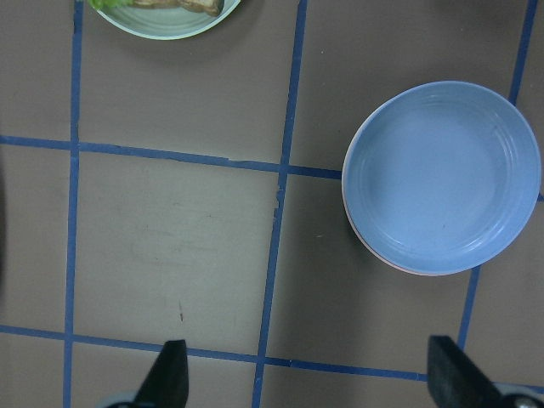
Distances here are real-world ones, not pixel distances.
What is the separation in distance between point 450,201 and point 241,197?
0.24 meters

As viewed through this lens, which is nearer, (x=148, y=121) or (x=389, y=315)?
(x=148, y=121)

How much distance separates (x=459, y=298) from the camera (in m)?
0.48

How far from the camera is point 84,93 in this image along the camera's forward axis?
0.45 m

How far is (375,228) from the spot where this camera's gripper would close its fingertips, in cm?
30.9

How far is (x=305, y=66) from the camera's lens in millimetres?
437

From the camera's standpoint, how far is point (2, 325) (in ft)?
1.60

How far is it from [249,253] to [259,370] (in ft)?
0.50

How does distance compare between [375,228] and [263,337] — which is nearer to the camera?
[375,228]

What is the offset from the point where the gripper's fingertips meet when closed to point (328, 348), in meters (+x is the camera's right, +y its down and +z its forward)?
(0.055, 0.120, 0.330)

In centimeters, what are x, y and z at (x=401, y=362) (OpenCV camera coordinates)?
(15.9, 19.6, 49.2)

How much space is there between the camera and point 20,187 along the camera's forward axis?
0.46 metres

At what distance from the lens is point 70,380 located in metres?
0.50

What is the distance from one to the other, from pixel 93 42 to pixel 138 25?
58mm

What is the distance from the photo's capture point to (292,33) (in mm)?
432

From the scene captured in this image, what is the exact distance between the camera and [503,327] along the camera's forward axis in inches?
19.00

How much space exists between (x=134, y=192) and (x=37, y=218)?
12.2cm

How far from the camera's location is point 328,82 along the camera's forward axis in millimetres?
440

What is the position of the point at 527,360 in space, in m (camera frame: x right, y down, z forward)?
(0.315, 0.194, 0.489)

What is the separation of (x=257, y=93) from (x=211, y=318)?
27.5 cm

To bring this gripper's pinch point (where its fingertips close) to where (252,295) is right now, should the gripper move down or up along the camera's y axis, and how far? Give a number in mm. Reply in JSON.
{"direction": "down", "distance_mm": 52}

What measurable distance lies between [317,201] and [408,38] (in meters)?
0.20

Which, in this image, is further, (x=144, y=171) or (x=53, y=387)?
(x=53, y=387)

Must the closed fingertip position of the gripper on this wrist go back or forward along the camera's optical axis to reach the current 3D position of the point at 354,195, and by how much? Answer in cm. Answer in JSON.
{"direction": "forward", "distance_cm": 27.9}

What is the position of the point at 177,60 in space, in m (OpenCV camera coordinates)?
(-0.108, -0.161, 0.438)
